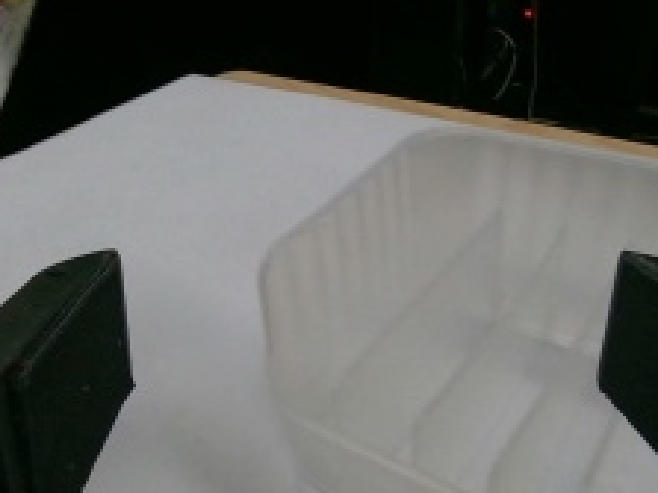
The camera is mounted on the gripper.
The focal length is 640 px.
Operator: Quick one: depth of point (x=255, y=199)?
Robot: 42.9cm
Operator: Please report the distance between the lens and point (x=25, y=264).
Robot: 38.7cm
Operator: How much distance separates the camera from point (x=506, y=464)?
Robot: 17.5cm
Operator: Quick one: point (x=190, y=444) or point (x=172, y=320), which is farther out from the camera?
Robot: point (x=172, y=320)
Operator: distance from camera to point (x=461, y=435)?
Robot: 24.7cm
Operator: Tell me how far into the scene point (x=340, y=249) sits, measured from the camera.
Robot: 24.3cm
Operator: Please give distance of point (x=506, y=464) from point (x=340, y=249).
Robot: 10.0cm
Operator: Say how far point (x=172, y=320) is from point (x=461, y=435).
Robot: 16.0cm
